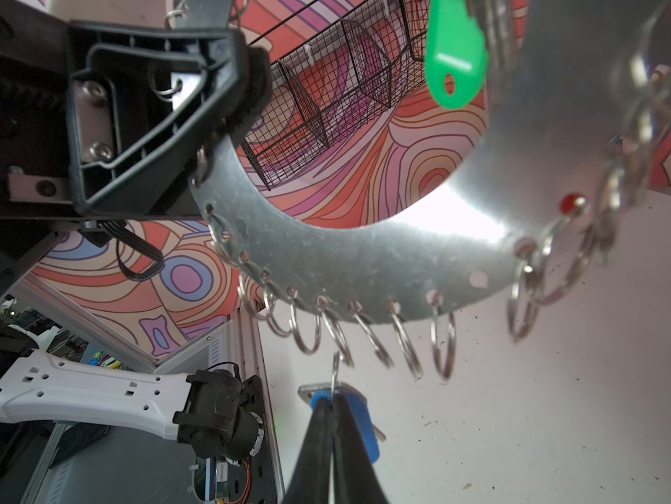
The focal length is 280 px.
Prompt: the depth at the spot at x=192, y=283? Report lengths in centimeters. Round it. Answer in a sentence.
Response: From where the picture was taken, the spot at x=192, y=283 is about 63 cm away.

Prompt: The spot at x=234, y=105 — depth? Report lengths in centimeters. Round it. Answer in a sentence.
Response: The estimated depth of the spot at x=234, y=105 from the camera is 9 cm.

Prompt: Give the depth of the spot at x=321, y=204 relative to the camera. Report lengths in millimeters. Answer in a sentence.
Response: The spot at x=321, y=204 lies at roughly 658 mm from the camera.

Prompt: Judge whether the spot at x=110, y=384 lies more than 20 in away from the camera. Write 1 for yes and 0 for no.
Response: 0

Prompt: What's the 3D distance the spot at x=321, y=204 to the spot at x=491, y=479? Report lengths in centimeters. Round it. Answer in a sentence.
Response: The segment joining the spot at x=321, y=204 and the spot at x=491, y=479 has a length of 52 cm.

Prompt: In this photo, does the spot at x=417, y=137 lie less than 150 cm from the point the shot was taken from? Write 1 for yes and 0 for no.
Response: 1

